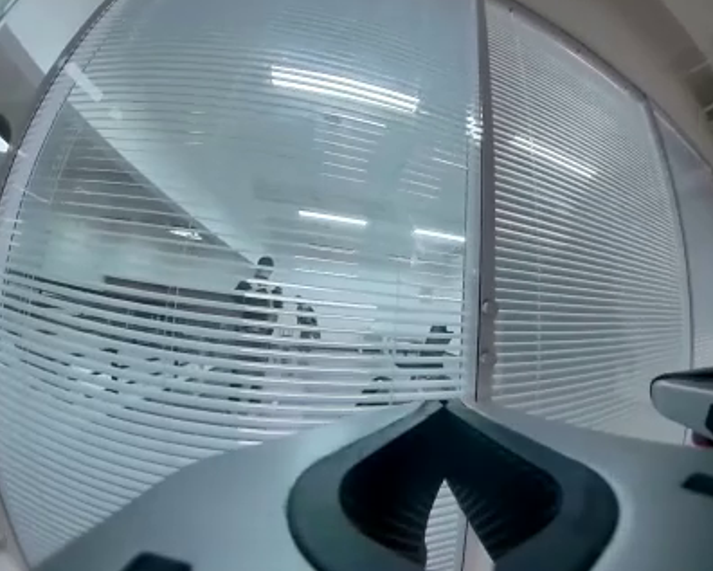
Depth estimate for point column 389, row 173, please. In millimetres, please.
451
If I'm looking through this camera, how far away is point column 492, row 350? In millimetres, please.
429
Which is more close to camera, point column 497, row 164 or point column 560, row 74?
point column 497, row 164
